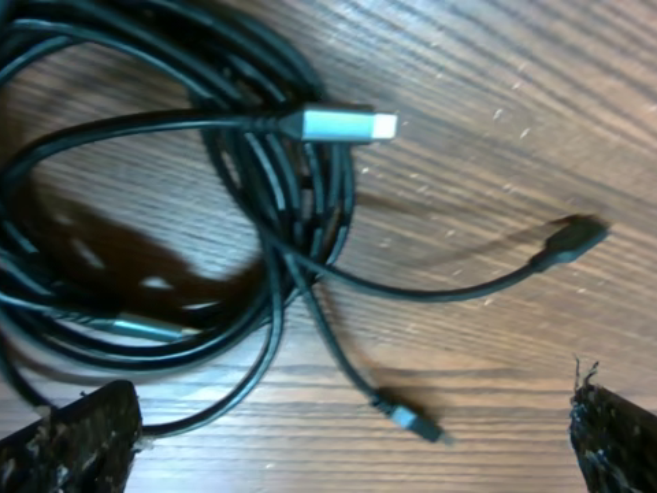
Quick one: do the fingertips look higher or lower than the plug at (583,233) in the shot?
In the shot, the fingertips appear lower than the plug at (583,233).
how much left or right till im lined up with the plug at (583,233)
Estimate: 88 millimeters to the right.
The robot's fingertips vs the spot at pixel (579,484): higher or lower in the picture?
The robot's fingertips are higher in the picture.
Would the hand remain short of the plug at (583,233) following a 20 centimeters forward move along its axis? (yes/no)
no
